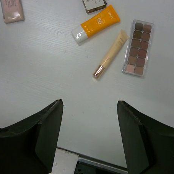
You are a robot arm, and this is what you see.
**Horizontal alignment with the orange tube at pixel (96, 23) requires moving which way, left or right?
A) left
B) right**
B

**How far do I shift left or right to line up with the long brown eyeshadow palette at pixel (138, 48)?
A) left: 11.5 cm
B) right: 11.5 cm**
B

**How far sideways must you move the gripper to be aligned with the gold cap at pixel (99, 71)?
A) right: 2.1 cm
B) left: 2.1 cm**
A

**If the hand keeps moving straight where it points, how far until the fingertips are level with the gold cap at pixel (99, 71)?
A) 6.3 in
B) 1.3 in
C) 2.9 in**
A

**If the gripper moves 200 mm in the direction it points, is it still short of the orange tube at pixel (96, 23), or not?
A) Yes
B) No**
A

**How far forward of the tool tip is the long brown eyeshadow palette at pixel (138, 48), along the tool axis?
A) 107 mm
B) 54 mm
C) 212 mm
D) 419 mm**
C

